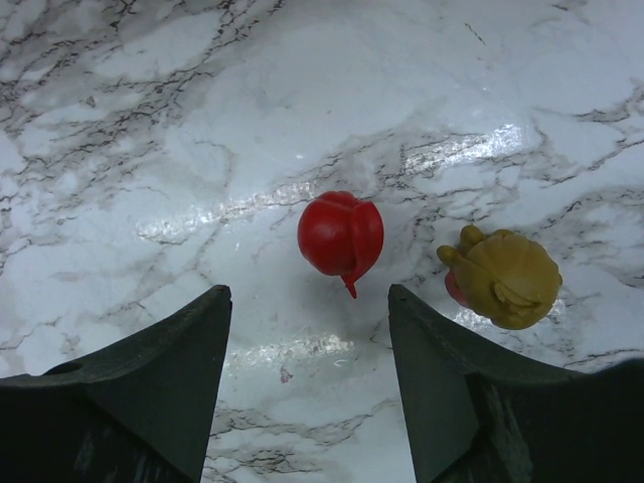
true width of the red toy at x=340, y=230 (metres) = 0.034
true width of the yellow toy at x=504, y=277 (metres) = 0.033
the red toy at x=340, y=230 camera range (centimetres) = 14.7
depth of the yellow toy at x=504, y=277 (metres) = 0.138
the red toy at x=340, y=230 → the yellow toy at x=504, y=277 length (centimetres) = 6.0
